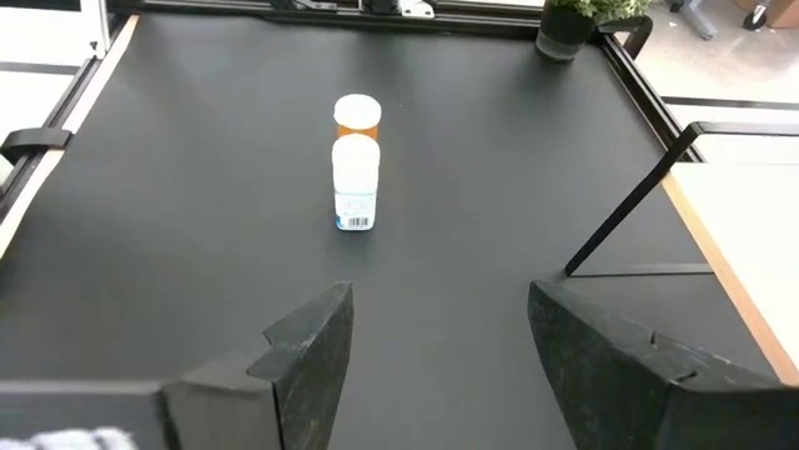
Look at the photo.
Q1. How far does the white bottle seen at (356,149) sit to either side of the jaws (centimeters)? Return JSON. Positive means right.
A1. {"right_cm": -4.9}

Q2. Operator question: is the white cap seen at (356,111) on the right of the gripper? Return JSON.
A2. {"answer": false}

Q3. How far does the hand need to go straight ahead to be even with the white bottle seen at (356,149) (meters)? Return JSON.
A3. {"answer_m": 0.244}

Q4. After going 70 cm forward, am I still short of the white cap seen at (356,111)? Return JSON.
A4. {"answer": false}

